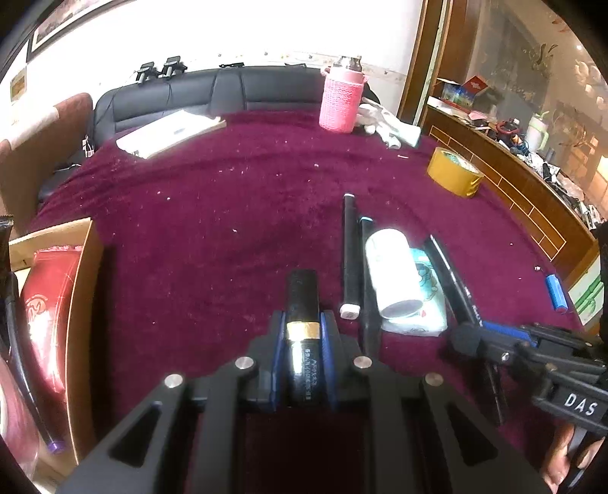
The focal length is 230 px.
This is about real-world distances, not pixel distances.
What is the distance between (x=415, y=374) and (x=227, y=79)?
143.9 cm

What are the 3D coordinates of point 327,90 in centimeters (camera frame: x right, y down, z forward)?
(4.8, -33.5, 38.6)

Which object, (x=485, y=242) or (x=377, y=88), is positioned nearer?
(x=485, y=242)

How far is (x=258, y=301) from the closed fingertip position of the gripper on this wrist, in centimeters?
4.4

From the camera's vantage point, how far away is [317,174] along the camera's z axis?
0.30 m

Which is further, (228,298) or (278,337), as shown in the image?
(228,298)

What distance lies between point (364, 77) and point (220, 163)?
1.144ft

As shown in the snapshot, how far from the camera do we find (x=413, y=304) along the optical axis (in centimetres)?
13.4

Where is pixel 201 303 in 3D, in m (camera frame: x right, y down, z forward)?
(-0.072, 0.034, 0.152)

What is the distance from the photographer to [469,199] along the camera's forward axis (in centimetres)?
34.3

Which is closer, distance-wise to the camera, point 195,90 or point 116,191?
point 116,191

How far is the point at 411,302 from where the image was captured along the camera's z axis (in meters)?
0.13

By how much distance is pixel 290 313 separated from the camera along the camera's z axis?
11.6 centimetres

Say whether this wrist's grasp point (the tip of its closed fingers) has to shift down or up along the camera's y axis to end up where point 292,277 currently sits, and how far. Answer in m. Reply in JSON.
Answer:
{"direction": "up", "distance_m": 0.022}

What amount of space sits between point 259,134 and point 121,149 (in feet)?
0.94

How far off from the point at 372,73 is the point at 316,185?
5.459 ft

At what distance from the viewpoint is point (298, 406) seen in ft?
0.28

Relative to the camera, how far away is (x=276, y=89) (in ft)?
3.56

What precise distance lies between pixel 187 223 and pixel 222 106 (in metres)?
1.19

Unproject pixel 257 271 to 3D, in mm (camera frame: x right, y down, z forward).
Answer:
(-36, 12, 179)

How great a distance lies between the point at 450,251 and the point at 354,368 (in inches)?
8.73

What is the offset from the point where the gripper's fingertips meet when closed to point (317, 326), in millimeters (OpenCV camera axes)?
(7, -1, -21)

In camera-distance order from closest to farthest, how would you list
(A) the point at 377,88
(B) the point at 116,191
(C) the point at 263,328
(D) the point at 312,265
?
(C) the point at 263,328 < (D) the point at 312,265 < (B) the point at 116,191 < (A) the point at 377,88

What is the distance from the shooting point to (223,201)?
0.23 meters

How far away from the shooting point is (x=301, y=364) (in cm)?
9.7

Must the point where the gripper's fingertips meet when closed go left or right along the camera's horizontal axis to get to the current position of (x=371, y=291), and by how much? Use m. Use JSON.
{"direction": "right", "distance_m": 0.050}

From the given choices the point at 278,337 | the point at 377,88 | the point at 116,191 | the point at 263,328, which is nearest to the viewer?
the point at 278,337
